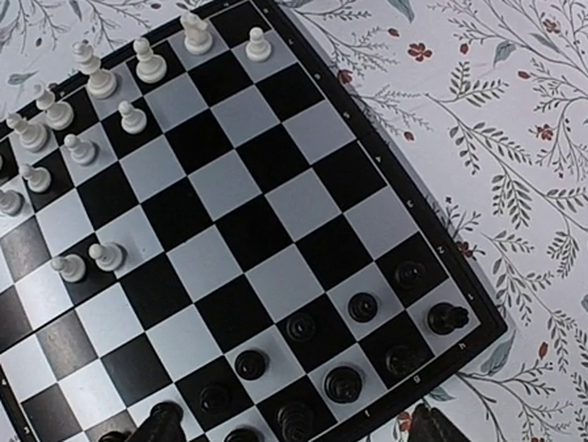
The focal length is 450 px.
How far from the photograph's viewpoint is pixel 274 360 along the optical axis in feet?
0.738

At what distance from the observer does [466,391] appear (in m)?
0.238

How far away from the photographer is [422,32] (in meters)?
0.296

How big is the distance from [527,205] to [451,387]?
12.6 cm

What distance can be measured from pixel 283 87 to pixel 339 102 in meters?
0.036

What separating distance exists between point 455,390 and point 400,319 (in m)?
0.060

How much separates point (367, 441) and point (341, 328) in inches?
2.78

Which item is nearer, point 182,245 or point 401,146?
point 182,245

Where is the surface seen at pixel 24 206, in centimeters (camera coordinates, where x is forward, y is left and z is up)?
(24.1, 16.7, 0.8)

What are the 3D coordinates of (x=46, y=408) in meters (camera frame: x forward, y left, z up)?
(0.214, 0.141, -0.109)

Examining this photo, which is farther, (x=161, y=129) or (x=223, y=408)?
(x=161, y=129)

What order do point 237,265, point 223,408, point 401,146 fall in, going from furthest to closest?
point 401,146 > point 237,265 > point 223,408

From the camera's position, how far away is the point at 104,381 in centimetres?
21.9

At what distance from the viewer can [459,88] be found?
0.286 metres

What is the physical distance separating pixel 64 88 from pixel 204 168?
0.385 feet

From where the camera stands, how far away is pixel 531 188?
0.883 feet

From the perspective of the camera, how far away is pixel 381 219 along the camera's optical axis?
0.245 metres

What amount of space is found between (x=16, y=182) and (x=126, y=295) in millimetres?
107

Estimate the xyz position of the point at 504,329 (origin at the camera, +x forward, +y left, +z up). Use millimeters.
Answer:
(232, -121, -63)

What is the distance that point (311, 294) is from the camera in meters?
0.234

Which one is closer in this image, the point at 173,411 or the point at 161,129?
the point at 173,411

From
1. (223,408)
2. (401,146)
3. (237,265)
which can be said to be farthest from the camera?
(401,146)

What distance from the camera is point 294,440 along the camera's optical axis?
212 millimetres
